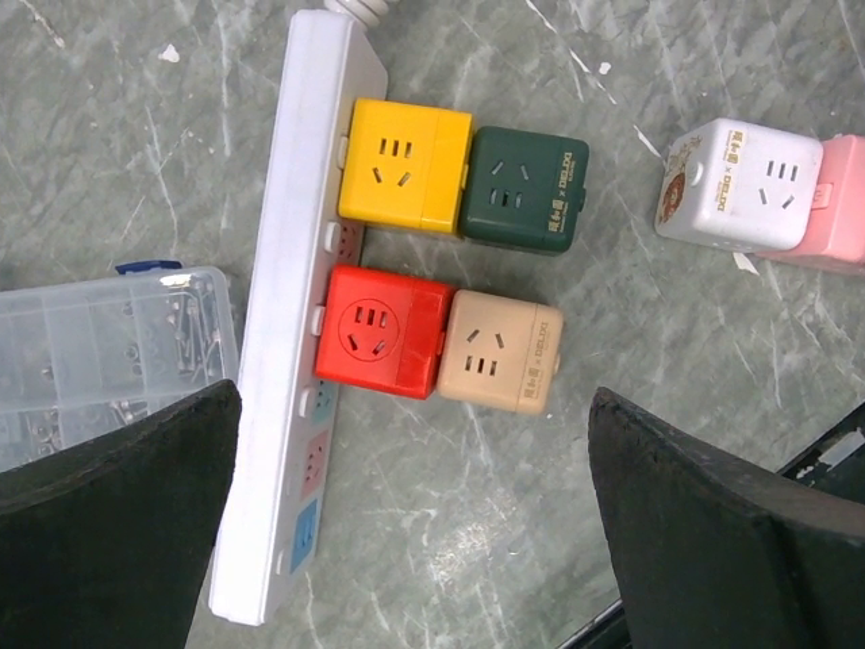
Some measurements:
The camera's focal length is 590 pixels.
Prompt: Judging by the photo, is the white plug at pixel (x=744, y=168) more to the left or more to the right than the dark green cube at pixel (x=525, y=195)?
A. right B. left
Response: A. right

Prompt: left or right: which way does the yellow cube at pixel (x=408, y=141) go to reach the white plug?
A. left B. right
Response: B. right

